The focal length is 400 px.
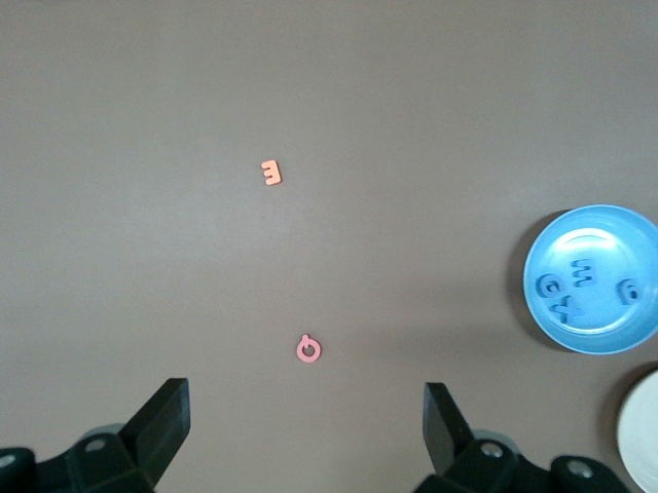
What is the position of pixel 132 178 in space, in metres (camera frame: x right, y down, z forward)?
(-0.301, -0.109, 0.596)

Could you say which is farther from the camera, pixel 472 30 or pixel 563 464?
pixel 472 30

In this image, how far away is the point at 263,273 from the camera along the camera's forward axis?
59.6cm

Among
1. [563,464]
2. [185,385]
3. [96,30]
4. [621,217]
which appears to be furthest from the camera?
[96,30]

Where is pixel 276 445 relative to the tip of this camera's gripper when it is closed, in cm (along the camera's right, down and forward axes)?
(-7.5, 23.5, 44.1)

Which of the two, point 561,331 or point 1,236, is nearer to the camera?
point 561,331

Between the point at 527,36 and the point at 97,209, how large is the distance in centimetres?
68.0

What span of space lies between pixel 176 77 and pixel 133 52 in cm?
7.5

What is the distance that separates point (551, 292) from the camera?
56.7 cm

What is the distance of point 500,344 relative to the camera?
1.927ft

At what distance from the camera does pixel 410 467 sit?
599mm

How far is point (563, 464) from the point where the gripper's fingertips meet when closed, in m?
0.094

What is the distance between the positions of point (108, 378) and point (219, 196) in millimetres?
331

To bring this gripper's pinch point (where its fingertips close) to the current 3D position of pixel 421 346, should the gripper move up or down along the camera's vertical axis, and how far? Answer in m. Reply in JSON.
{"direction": "down", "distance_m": 0.081}

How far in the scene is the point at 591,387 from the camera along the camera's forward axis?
1.911 feet

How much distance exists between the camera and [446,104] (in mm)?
572

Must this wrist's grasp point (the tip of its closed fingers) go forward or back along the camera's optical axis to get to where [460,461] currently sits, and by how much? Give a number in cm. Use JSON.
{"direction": "back", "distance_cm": 6.0}

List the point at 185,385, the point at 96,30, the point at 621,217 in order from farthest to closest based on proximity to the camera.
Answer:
1. the point at 96,30
2. the point at 621,217
3. the point at 185,385

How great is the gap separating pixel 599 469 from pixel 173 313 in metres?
0.592

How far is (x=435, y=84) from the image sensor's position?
571 mm

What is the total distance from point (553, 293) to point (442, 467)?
0.529 metres

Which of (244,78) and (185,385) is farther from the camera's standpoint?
(244,78)

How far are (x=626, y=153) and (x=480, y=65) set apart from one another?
24.5 cm

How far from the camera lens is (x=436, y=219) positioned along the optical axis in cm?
58.4

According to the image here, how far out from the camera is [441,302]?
0.589m

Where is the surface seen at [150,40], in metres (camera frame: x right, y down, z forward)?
(-0.268, -0.310, 0.582)

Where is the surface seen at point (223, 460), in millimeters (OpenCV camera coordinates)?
(-168, 324, 610)
